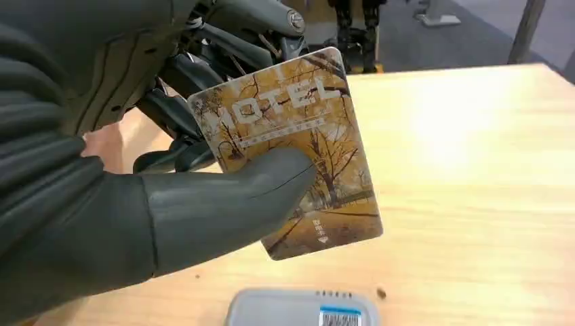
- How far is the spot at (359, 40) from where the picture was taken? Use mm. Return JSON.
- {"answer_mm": 2212}
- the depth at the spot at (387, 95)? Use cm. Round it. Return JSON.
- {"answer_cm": 40}
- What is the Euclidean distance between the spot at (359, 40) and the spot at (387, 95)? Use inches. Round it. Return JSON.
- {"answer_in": 80}
